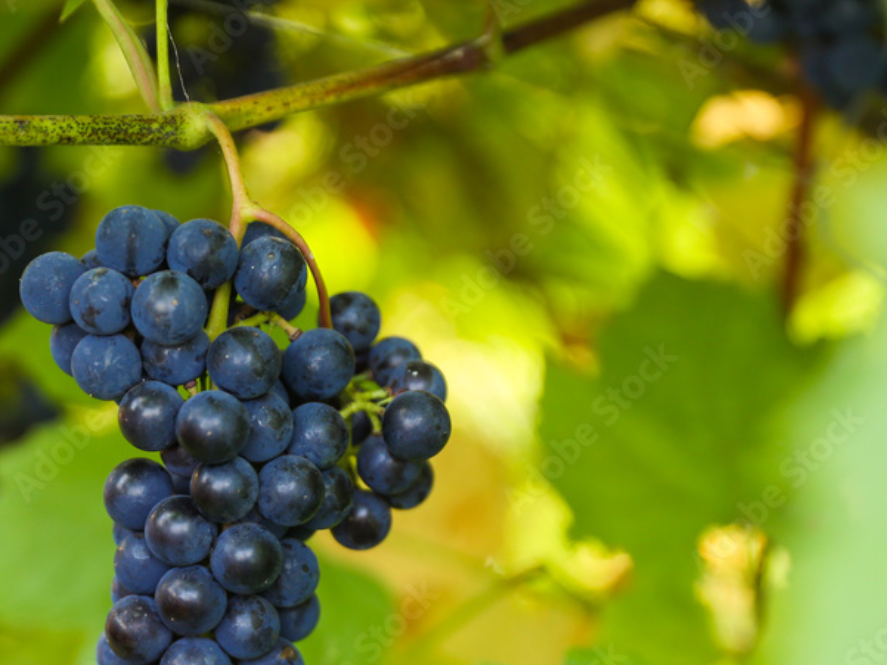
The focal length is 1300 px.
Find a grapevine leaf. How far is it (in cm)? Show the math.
Pixel: (675, 440)
Opposite edges: (625, 637), (713, 283)
Size in the image = √((713 − 625)² + (637 − 283)²) = 365 px
Real size ≈ 11.2 cm
Distance from the camera = focal length × real size ÷ size in the image = 1300 × 11.2 ÷ 365 = 39.9 cm
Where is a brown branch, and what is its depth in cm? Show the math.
Pixel: (797, 204)
Opposite edges: (785, 316), (809, 89)
Size in the image = √((809 − 785)² + (316 − 89)²) = 228 px
Real size ≈ 7.2 cm
Distance from the camera = focal length × real size ÷ size in the image = 1300 × 7.2 ÷ 228 = 41.1 cm
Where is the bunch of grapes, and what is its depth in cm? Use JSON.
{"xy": [229, 468], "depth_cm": 25.0}
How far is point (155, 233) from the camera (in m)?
0.26
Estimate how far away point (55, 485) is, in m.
0.40
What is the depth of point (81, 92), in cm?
45.4
